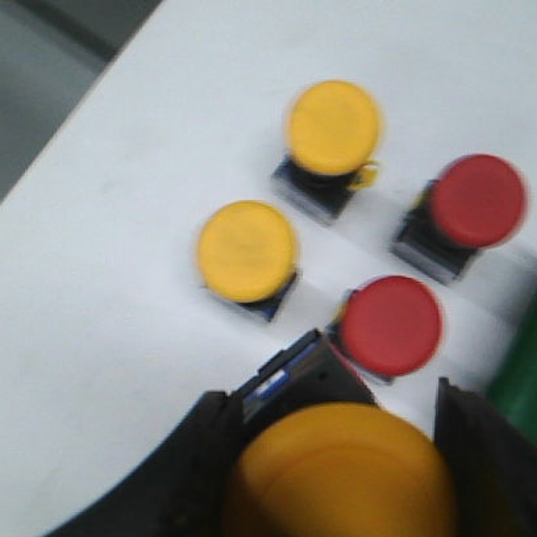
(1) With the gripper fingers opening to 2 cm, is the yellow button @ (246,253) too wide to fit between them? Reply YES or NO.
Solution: YES
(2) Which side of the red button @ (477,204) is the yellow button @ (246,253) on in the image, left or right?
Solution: Left
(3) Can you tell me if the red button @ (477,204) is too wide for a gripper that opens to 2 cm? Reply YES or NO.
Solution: YES
